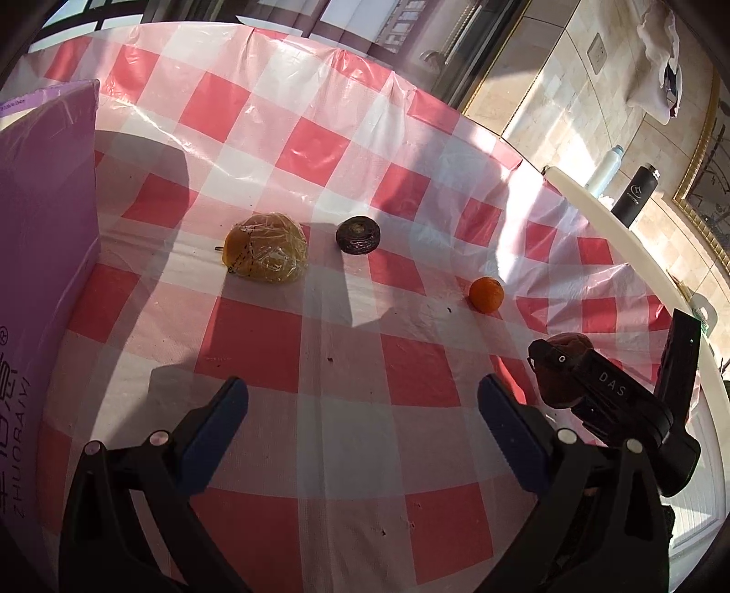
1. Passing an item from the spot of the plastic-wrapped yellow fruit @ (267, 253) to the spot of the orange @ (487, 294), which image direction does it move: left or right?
Right.
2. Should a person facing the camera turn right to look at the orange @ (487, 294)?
No.
